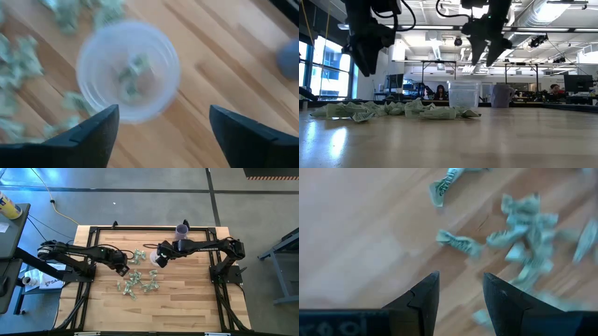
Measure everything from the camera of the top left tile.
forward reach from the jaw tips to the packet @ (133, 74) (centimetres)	13.3
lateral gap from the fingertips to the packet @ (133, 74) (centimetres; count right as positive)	-4.0
